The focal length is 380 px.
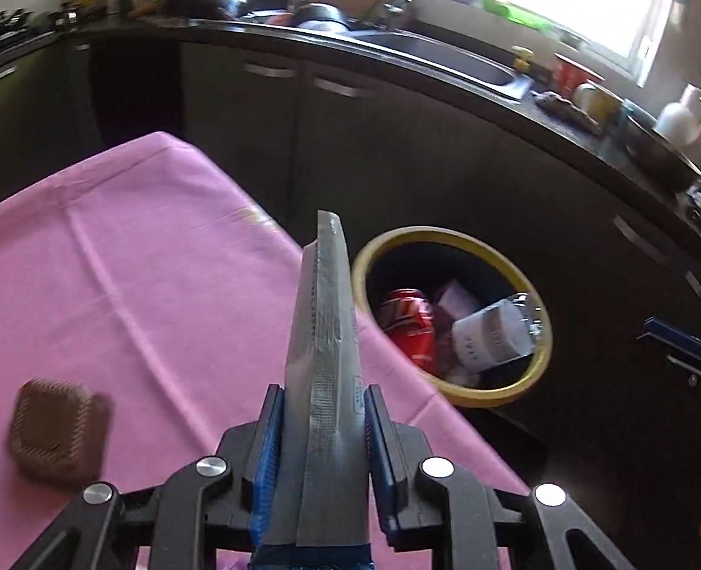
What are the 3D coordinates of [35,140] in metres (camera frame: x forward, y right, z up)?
(1.102, -1.339, 0.660)

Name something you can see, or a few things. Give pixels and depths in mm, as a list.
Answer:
- bin [538,370]: 337 mm
- tabletop [113,285]: 260 mm
- brown ridged tub [52,437]: 148 mm

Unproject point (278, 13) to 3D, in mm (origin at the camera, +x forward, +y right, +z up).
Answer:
(914, -199, 840)

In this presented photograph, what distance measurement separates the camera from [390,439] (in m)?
0.086

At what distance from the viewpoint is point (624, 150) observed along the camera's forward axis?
58.0cm

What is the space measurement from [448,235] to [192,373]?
344mm

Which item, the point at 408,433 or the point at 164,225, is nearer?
the point at 408,433

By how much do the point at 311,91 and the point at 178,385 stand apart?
65.4cm

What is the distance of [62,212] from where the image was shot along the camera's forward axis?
0.301 metres

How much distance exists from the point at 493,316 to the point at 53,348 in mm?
402

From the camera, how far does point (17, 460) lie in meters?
0.134

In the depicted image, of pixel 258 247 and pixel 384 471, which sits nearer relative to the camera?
pixel 384 471

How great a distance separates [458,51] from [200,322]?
970mm

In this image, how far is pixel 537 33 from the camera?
79.3 centimetres

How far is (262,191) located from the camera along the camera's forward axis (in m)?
0.940

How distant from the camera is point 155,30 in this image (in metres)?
0.755

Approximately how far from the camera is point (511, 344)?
0.356 metres
